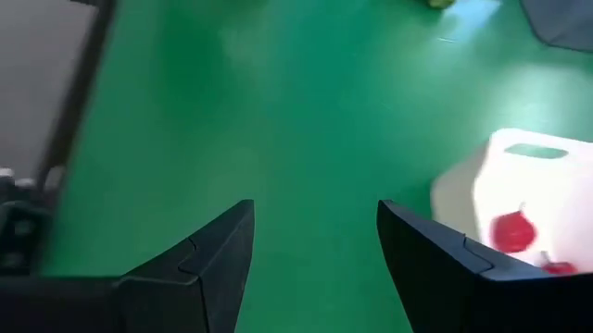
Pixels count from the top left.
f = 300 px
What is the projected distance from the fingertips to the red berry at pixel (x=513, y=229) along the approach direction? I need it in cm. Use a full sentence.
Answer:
Counting only the direction the gripper points, the red berry at pixel (x=513, y=229) is ahead of the jaw tips by 13.5 centimetres.
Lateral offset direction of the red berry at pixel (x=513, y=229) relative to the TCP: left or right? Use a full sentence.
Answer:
The red berry at pixel (x=513, y=229) lies to the gripper's right.
